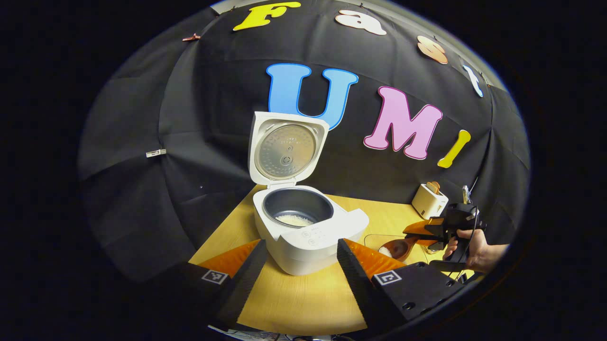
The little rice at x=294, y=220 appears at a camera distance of fifty centimetres.
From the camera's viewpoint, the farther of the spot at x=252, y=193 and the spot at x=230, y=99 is the spot at x=252, y=193.
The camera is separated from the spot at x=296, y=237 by twenty-five centimetres.
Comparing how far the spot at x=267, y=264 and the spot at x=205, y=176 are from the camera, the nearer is the spot at x=267, y=264.
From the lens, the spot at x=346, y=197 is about seventy-seven centimetres away.
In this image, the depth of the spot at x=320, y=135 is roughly forty-seven centimetres.
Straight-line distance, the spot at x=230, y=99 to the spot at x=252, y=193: fifty-one centimetres.
